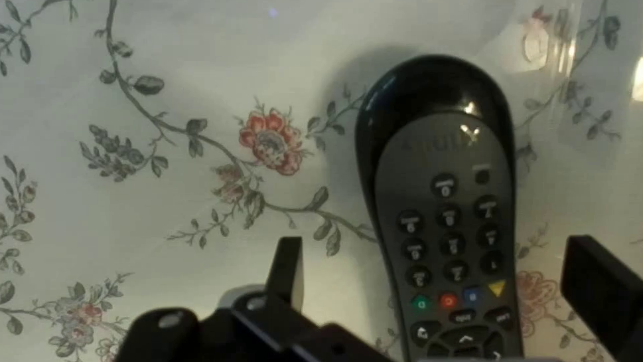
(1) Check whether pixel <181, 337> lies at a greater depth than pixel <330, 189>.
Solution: No
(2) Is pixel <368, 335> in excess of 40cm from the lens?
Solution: No
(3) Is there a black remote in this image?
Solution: Yes
